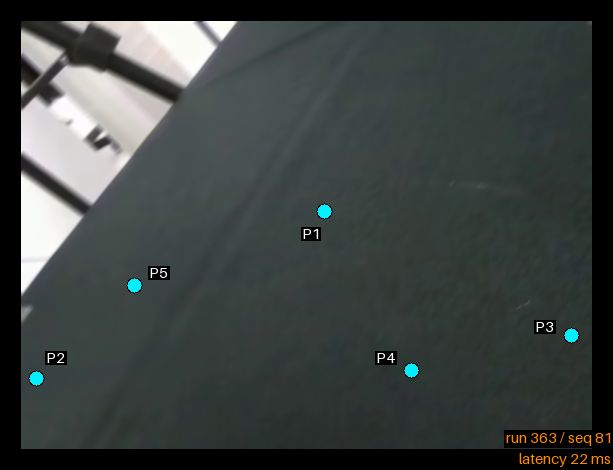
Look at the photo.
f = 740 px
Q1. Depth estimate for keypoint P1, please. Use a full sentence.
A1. The camera sees keypoint P1 at a depth of 355 millimeters.

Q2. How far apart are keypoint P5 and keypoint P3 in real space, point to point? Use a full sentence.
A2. The vector from keypoint P5 to keypoint P3 has a length of 290 millimeters.

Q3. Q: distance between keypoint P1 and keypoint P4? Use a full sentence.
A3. The distance separating keypoint P1 and keypoint P4 is roughly 128 millimeters.

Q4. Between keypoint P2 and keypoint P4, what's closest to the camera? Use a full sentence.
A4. Comparing how far keypoint P2 and keypoint P4 are from the camera, the nearer is keypoint P4.

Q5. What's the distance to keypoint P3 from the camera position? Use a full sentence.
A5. Measured from the camera, keypoint P3 is 210 millimeters away.

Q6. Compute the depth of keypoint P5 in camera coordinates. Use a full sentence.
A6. Keypoint P5 lies at roughly 441 millimeters from the camera.

